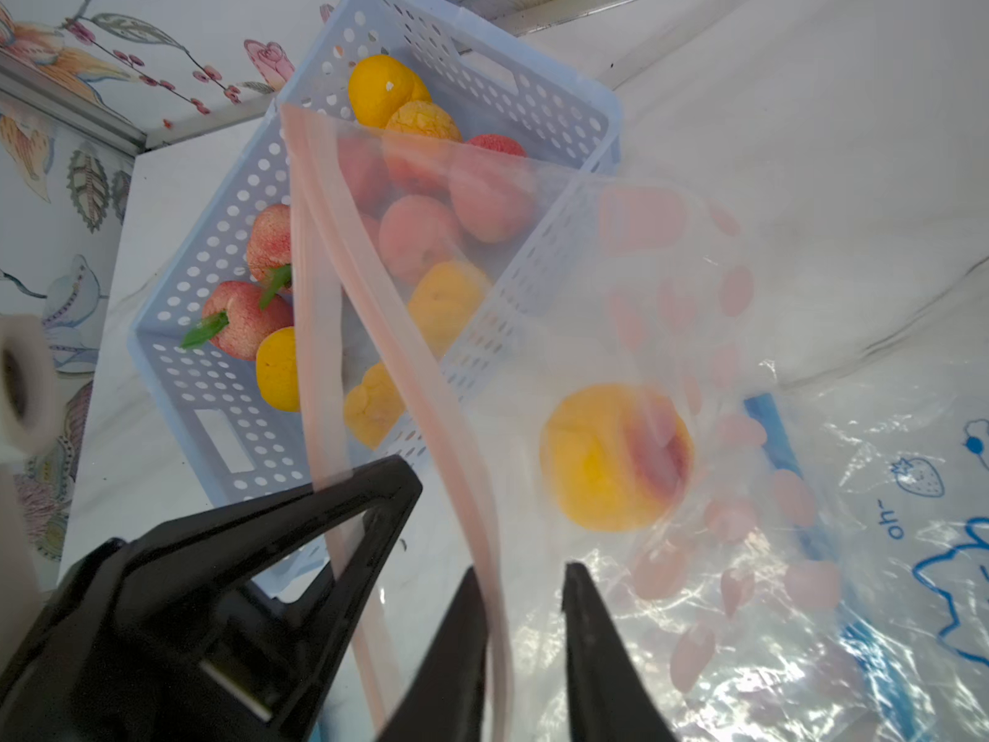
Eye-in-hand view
Could you work out the full three-part move from my fingertips to the pale blue perforated basket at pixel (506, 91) in cm?
left by 1.4 centimeters, up by 11.2 centimeters and forward by 26.7 centimeters
